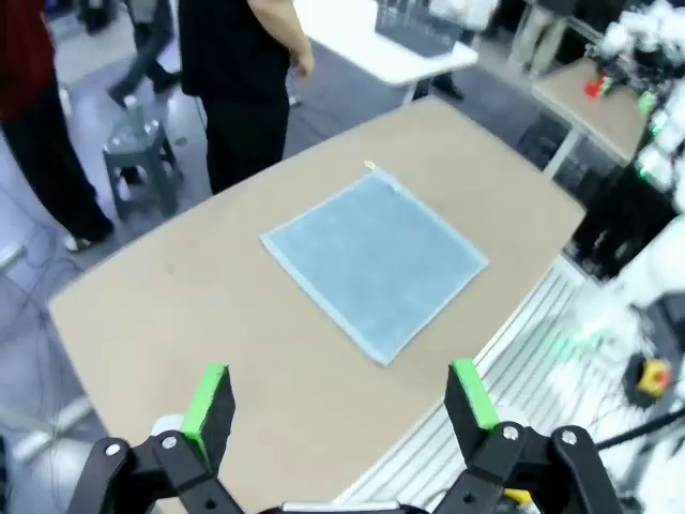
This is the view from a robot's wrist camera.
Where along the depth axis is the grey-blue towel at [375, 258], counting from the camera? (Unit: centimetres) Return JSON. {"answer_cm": 75.2}
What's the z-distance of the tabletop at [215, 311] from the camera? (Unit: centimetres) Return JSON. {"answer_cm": 64.7}
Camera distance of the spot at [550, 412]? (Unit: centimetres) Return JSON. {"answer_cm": 75.1}
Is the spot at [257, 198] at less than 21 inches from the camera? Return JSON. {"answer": false}
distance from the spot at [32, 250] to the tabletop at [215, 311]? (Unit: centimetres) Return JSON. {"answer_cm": 161.4}
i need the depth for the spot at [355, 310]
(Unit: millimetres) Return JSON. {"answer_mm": 686}
